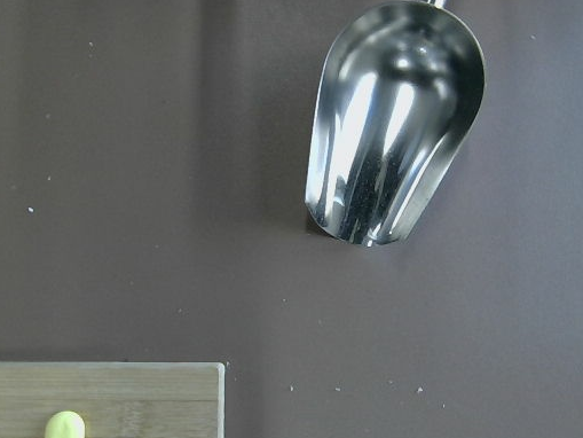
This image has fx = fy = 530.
distance camera to the spot at pixel (x=29, y=408) = 12.6 inches
the spot at pixel (x=201, y=312) depth = 13.4 inches
the spot at pixel (x=29, y=408) / the spot at pixel (x=257, y=147) distance = 8.4 inches
